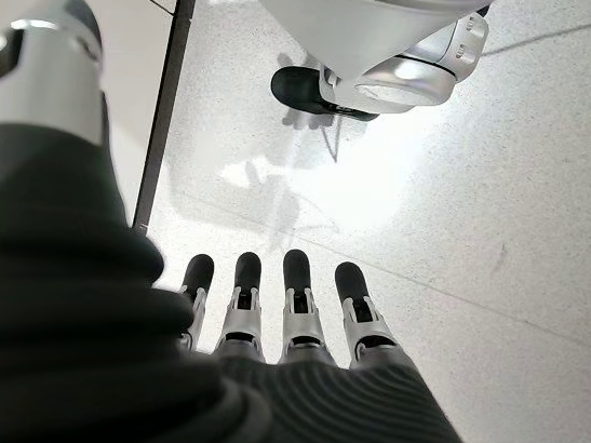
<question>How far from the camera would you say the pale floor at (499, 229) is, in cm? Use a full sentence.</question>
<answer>The z-distance from the camera to the pale floor at (499, 229) is 62.0 cm.</answer>
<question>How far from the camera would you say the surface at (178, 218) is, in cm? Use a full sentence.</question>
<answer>The depth of the surface at (178, 218) is 65.6 cm.</answer>
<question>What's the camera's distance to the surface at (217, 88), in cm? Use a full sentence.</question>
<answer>The surface at (217, 88) appears at a camera distance of 59.3 cm.</answer>
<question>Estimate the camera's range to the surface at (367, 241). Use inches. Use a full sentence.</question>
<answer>From the viewpoint of this photo, the surface at (367, 241) is 25.2 in away.</answer>
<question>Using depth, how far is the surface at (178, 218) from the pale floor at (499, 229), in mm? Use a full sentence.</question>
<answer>The 3D distance between the surface at (178, 218) and the pale floor at (499, 229) comes to 571 mm.</answer>
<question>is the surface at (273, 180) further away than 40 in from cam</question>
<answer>No.</answer>
